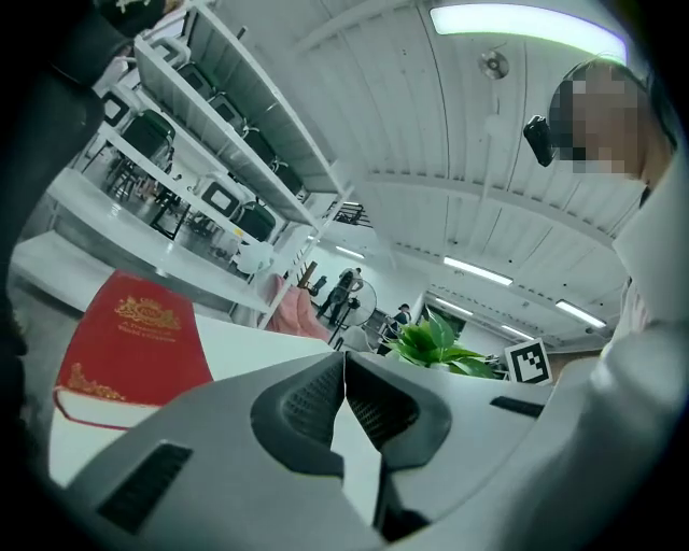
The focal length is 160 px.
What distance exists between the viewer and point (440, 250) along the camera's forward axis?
3215 millimetres

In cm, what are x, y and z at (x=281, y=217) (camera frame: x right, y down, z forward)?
(-70.5, -62.0, 177.3)

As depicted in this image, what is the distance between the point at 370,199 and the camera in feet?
9.186

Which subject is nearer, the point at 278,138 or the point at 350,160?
the point at 278,138

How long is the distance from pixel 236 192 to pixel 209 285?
66.9cm

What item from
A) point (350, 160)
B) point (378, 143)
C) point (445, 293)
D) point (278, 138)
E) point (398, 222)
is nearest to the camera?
point (278, 138)

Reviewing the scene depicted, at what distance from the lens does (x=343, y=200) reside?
1.540 meters

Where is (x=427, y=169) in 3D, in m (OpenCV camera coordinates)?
(1.115, -1.337, 1.791)

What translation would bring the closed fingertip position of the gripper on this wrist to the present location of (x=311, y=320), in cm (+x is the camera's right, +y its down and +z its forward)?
(-39.4, 55.4, 185.8)

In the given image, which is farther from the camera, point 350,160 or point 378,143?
point 350,160

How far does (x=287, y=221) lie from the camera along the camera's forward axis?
5.880ft

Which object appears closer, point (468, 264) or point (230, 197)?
point (230, 197)

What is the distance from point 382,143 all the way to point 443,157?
792 mm

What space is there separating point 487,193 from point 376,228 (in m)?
2.218

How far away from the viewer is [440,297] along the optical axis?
4402 mm

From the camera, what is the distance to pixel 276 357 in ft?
1.303

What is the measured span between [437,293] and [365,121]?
4.611 m

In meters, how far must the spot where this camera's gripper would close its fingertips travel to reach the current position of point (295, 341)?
0.556

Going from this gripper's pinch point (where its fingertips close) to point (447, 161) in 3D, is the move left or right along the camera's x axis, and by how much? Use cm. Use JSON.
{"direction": "right", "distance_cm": 123.9}

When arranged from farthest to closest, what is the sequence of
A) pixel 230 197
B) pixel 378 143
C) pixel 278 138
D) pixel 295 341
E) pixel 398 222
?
pixel 398 222 → pixel 378 143 → pixel 278 138 → pixel 230 197 → pixel 295 341

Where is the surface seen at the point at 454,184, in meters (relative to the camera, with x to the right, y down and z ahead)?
(1.379, -1.072, 1.638)

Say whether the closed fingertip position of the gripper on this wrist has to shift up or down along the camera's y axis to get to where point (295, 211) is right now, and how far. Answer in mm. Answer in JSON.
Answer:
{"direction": "up", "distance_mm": 579}

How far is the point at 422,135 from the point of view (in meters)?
1.412

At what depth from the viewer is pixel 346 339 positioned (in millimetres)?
1997

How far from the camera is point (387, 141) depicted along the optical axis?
5.698ft

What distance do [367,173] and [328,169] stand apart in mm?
1419

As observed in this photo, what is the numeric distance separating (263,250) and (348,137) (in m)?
1.993
